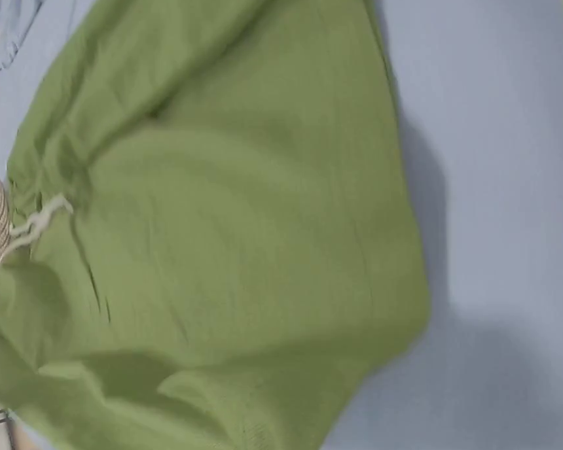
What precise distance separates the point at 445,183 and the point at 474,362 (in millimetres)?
55

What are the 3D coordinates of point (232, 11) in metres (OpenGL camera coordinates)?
(-0.021, 0.097, -0.144)

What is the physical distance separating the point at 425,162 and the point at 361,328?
57mm

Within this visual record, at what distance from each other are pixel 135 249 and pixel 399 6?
0.174 m

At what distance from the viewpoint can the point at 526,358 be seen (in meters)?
0.080

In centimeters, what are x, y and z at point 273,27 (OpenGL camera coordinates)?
(-0.3, 8.7, -14.2)

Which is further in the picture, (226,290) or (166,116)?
(166,116)

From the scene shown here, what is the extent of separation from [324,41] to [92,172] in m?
0.177

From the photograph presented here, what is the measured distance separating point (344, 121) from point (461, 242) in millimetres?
59

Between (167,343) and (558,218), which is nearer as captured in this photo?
(558,218)

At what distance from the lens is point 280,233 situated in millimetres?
129

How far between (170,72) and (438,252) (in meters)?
0.150

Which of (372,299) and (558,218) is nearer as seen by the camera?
(558,218)

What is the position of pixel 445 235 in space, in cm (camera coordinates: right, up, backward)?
(4.9, -0.2, -9.8)

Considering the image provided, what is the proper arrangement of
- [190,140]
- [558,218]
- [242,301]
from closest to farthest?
[558,218]
[242,301]
[190,140]

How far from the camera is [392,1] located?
0.116 m

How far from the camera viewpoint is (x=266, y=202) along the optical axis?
13.4 centimetres

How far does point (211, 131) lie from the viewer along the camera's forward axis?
152mm

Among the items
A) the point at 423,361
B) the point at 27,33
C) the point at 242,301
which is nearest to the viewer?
the point at 423,361

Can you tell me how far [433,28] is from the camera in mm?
106

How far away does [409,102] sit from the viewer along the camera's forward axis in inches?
4.30

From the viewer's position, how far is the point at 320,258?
0.390 feet

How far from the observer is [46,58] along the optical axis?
450mm
